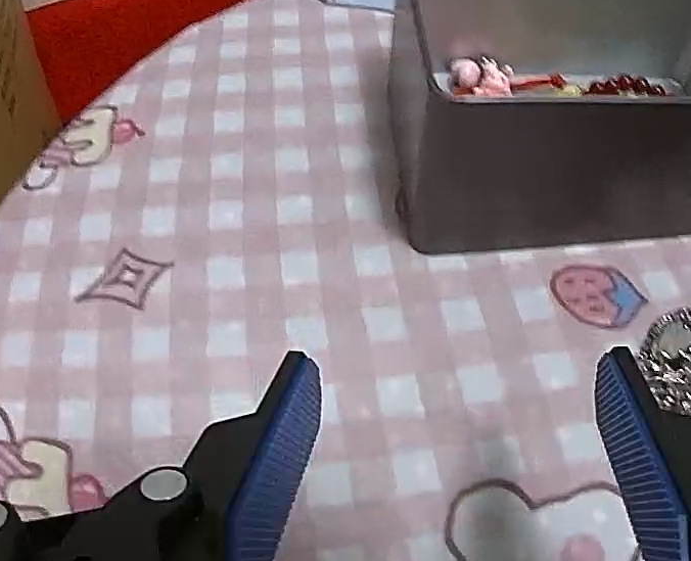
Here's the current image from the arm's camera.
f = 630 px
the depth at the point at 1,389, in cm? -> Roughly 17.8 cm from the viewpoint.
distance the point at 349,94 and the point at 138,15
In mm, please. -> The distance is about 881 mm.
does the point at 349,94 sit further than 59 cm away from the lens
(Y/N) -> N
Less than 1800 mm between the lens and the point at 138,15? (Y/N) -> Y
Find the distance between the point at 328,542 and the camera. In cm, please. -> That's 15.7 cm.
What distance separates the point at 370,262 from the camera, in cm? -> Roughly 20.6 cm.
